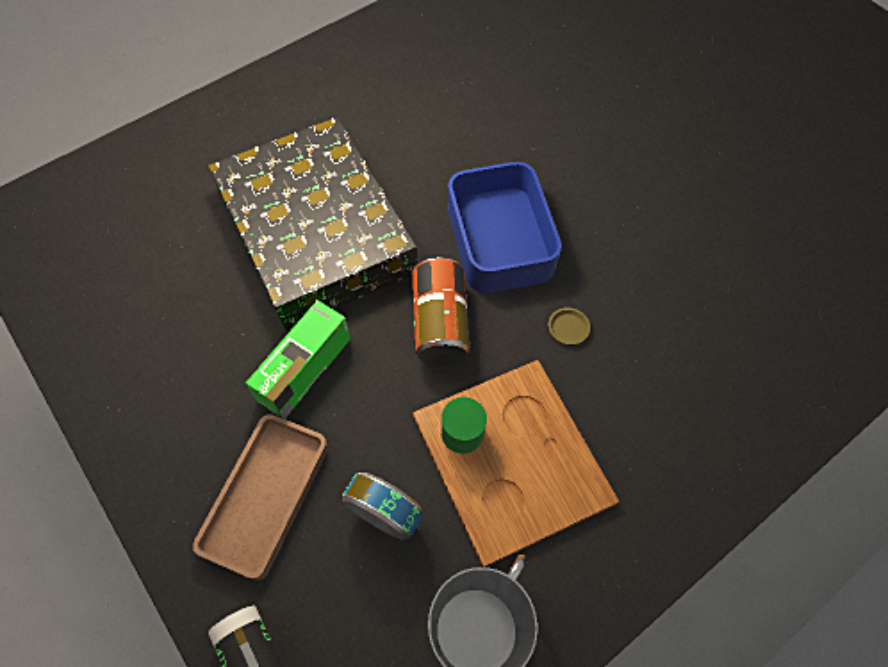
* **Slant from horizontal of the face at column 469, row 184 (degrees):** 90
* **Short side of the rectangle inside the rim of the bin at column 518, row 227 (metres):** 0.112
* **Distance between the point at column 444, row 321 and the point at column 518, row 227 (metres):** 0.217
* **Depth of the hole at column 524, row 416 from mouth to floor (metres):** 0.004
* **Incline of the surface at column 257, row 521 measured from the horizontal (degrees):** 0
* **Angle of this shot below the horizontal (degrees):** 63
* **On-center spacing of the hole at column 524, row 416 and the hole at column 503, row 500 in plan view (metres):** 0.104
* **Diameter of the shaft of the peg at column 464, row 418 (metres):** 0.051
